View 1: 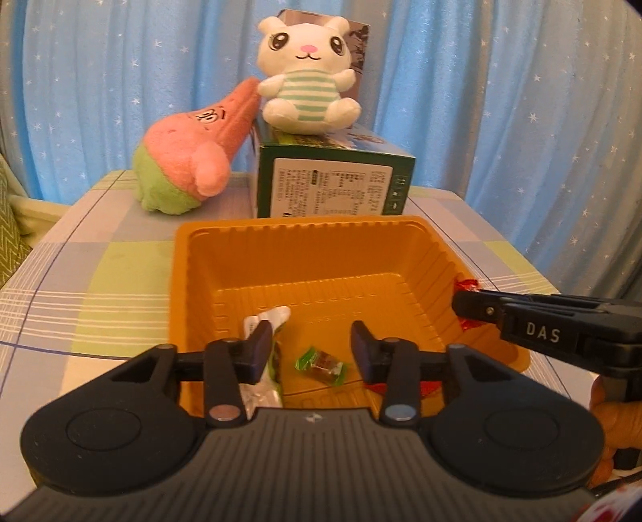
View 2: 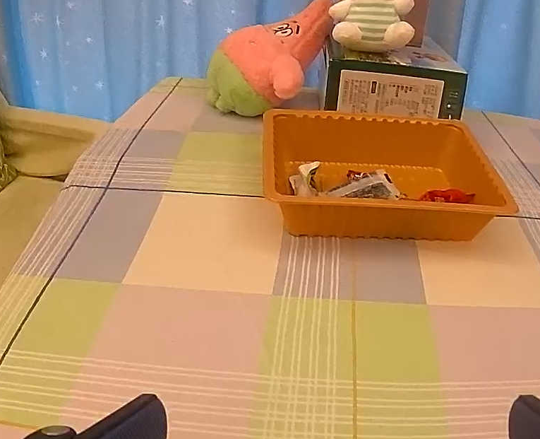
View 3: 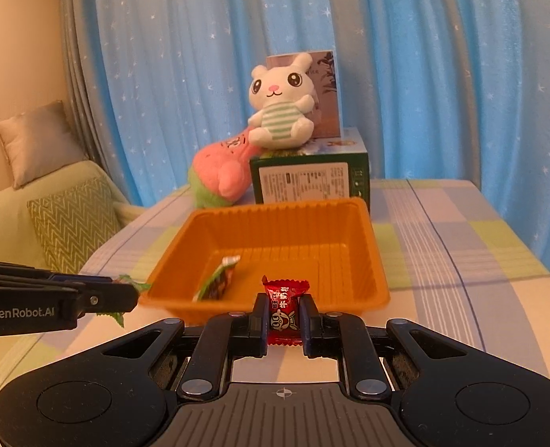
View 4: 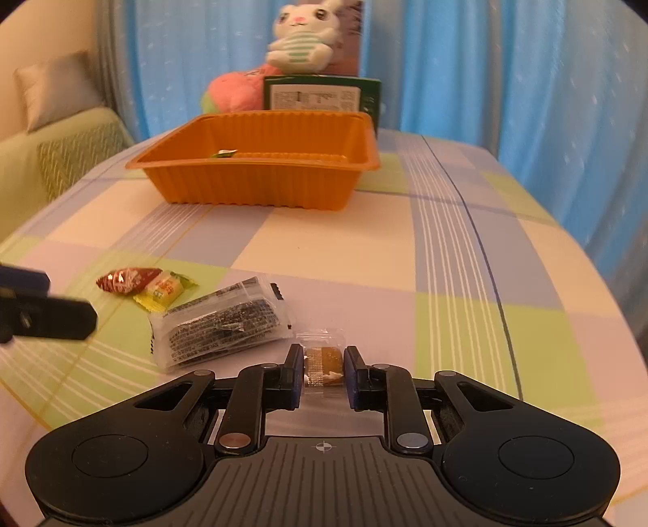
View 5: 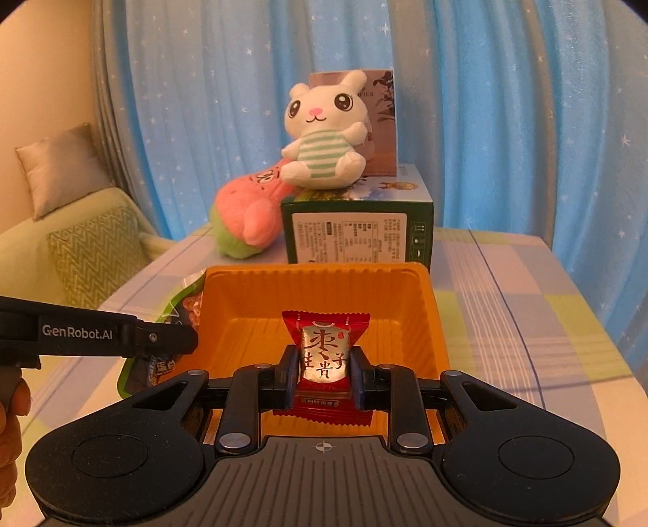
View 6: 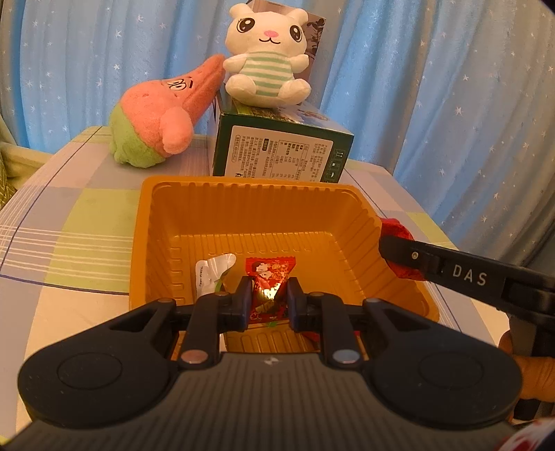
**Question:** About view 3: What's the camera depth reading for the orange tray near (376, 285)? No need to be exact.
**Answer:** about 28 cm

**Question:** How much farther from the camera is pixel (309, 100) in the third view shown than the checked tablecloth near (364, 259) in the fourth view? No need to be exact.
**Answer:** 23 cm

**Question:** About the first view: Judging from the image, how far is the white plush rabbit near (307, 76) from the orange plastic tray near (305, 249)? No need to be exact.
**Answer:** about 21 cm

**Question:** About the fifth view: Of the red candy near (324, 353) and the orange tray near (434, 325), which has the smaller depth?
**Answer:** the red candy

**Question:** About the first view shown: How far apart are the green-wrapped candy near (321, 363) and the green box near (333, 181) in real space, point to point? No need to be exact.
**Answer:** about 22 cm

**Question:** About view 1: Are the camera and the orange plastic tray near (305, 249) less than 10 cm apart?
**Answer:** no

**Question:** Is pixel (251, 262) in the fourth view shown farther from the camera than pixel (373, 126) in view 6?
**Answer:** no

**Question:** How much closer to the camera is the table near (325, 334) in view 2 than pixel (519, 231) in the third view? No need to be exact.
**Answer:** 19 cm

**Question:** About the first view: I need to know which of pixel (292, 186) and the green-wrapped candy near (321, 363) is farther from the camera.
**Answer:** pixel (292, 186)

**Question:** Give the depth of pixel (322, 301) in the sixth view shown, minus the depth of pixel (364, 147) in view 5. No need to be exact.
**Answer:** -35 cm

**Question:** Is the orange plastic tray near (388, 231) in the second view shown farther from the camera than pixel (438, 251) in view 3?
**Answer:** yes

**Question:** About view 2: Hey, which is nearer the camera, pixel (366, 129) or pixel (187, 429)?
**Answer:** pixel (187, 429)

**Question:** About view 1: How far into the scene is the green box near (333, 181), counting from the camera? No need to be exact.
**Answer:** about 36 cm

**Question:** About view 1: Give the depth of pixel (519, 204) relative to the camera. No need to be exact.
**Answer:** about 69 cm

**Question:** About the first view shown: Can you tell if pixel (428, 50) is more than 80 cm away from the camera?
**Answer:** no

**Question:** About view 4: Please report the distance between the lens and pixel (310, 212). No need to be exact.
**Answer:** about 31 cm

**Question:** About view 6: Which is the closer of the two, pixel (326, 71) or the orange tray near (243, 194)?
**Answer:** the orange tray near (243, 194)

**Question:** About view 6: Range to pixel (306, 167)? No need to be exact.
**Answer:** about 38 cm

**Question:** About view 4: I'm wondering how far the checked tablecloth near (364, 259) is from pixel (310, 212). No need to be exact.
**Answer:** about 9 cm

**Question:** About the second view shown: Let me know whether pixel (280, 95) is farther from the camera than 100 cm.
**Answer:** no

